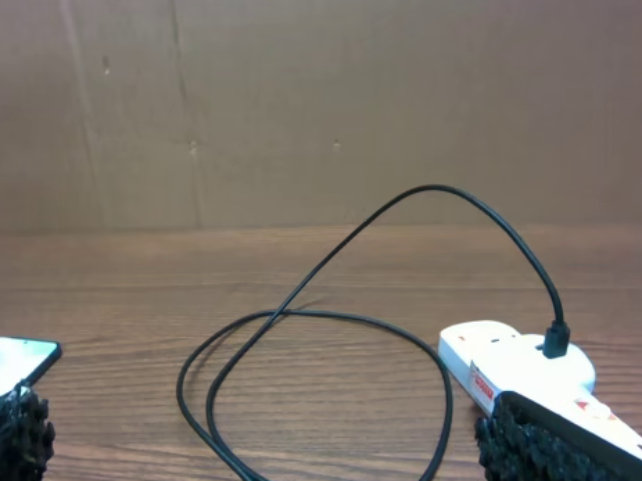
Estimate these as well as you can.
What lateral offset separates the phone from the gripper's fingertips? 23.0 cm left or so.
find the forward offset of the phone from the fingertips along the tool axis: About 24.4 cm along the axis.
